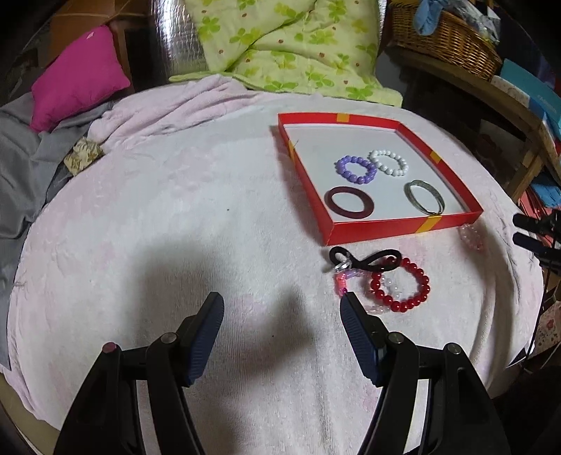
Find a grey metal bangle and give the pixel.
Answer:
[423,197]

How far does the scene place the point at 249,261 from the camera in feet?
0.64

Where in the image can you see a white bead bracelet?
(389, 162)

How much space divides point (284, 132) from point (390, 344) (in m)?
0.31

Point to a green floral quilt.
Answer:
(291, 46)

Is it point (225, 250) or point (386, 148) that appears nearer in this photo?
point (225, 250)

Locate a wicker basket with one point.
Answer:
[445, 39]

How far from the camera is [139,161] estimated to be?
31.0cm

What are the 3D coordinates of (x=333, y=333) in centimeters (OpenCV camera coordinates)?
(4.3, 7.5, 15.6)

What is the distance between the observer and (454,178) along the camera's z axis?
25.9cm

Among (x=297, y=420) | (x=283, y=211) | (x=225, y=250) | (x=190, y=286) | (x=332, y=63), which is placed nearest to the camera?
(x=297, y=420)

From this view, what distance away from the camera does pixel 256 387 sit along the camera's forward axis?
0.13 meters

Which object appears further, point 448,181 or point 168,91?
point 168,91

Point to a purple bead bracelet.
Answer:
(355, 170)

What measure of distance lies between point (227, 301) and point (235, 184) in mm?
150

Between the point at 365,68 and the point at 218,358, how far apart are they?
1.04m

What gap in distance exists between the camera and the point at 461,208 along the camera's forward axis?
0.810 ft

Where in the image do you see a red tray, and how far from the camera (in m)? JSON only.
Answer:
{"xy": [382, 232], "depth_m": 0.197}

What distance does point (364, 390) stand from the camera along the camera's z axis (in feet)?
0.42

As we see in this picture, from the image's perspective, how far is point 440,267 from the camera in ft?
0.61

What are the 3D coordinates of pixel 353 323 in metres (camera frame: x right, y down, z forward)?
(0.036, 0.041, 0.096)

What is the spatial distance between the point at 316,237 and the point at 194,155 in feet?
0.76

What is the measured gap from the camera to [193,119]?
1.383 feet
